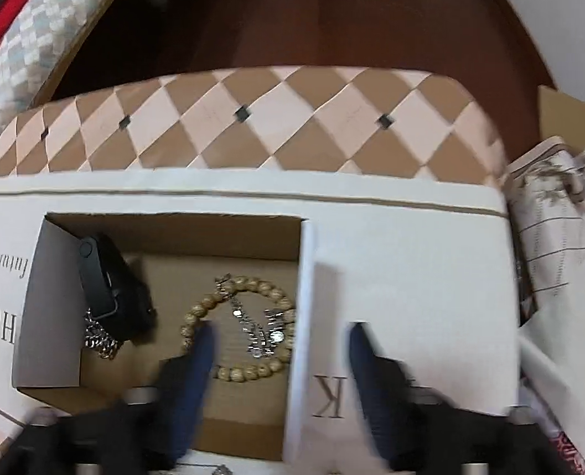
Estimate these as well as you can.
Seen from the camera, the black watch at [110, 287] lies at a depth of 7.6 in.
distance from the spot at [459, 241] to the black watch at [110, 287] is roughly 9.6 in
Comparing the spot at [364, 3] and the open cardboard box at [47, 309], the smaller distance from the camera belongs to the open cardboard box at [47, 309].
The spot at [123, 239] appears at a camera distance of 8.5 in.
